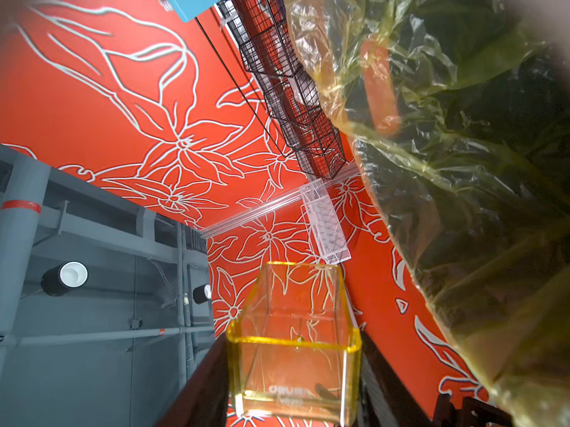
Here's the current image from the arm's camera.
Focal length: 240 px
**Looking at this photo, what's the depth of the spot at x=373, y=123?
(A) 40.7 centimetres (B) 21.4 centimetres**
B

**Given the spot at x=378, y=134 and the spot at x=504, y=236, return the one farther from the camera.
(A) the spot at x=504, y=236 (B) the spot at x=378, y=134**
B

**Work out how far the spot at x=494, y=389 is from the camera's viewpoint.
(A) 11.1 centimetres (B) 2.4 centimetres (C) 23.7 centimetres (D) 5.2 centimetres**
A

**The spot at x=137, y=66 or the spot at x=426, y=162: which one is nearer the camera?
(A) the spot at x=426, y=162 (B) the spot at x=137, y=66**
A

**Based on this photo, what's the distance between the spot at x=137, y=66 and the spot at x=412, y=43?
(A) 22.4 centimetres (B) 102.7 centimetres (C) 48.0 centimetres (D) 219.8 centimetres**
C

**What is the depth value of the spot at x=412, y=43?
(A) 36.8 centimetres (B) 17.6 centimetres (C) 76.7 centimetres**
B

